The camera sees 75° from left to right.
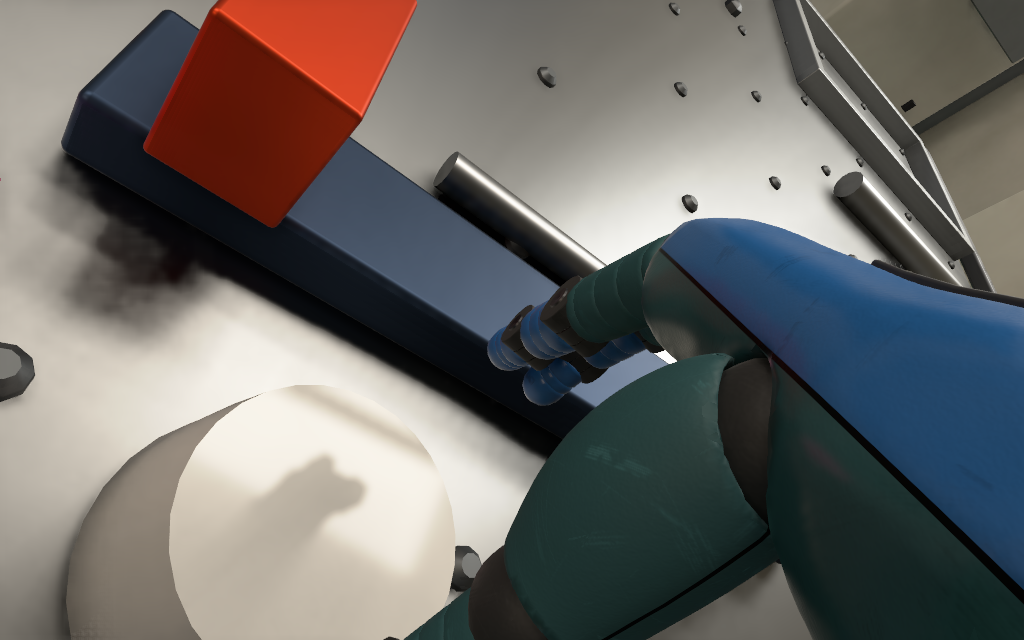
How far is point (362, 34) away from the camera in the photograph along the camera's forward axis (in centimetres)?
26.9

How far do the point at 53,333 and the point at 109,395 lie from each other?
0.103 ft

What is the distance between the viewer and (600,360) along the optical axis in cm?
20.2

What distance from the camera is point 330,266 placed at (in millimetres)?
323

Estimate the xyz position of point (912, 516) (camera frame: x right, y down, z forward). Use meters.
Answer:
(0.034, 0.017, 0.057)

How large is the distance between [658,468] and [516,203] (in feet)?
1.267

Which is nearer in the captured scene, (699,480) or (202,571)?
(699,480)

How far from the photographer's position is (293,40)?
240mm

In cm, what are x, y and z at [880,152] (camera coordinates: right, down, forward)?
(82.4, -37.4, 149.1)

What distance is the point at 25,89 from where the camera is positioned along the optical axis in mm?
293

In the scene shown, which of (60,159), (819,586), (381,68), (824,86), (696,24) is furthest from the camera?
(824,86)

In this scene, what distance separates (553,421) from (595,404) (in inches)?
1.11

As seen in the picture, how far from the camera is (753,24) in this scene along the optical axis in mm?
1376

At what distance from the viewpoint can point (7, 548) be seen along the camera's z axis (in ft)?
0.720

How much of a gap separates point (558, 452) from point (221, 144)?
8.80 inches

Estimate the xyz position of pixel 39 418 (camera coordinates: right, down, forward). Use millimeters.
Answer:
(-171, 36, 241)

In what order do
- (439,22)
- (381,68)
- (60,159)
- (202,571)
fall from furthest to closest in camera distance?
1. (439,22)
2. (60,159)
3. (381,68)
4. (202,571)

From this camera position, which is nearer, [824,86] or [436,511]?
[436,511]

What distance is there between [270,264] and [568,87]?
16.74 inches

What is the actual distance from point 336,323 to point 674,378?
0.926 feet

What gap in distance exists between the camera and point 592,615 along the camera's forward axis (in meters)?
0.089

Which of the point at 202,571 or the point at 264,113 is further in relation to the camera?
the point at 264,113

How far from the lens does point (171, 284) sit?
0.975ft
